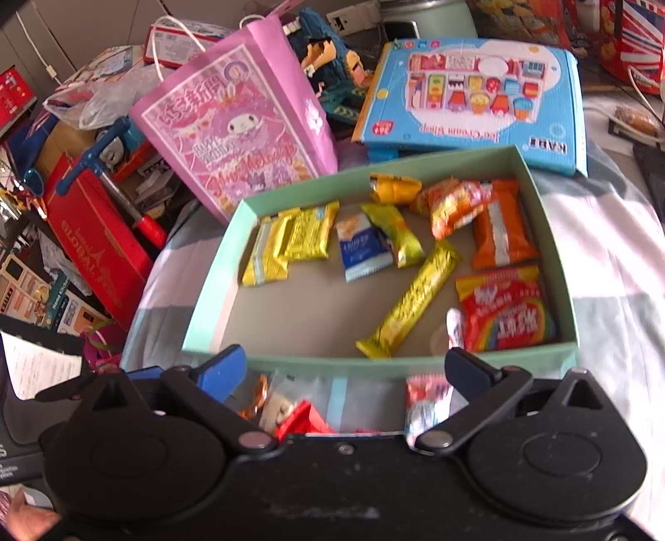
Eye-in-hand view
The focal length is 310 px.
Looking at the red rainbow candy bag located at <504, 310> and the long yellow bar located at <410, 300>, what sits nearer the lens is the red rainbow candy bag.
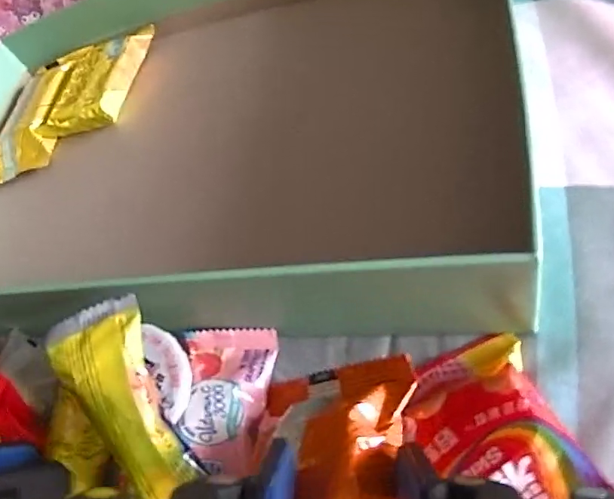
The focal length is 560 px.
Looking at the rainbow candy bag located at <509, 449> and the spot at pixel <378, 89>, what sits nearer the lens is the rainbow candy bag located at <509, 449>.
